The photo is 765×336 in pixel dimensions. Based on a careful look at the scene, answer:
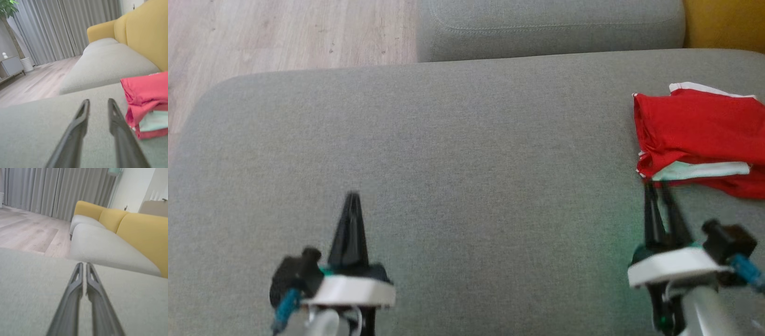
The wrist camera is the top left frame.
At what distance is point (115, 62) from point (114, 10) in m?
3.097

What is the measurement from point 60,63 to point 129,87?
3.124 meters

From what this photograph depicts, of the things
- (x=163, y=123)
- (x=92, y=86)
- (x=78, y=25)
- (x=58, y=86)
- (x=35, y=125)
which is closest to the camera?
(x=163, y=123)

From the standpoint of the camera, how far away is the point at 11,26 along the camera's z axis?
3411mm

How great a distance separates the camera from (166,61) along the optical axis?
0.510 m

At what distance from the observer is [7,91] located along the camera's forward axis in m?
2.102

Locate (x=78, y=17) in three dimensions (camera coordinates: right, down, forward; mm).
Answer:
(-151, -1818, 3297)

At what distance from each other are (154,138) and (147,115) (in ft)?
0.125

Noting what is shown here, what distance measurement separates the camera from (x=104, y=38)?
2.594 meters

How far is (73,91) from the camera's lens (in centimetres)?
60.1

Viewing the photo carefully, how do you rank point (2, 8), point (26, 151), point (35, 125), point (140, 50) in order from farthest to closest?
point (2, 8) > point (140, 50) > point (35, 125) > point (26, 151)

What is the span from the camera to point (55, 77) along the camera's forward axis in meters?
2.113

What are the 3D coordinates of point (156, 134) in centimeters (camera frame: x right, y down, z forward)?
(11.4, 8.0, 16.3)

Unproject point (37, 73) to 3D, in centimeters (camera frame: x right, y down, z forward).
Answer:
(-106.2, -22.7, 279.6)

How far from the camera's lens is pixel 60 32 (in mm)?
3524

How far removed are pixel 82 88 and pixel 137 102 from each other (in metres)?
0.415

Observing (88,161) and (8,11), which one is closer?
(88,161)

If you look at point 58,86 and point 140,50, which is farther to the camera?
point 58,86

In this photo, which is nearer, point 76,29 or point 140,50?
point 140,50

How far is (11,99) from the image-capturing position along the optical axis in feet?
5.570

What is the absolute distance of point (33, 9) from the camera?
338.8 centimetres

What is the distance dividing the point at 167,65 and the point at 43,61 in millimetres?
3867

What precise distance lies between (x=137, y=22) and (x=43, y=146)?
41.01 inches
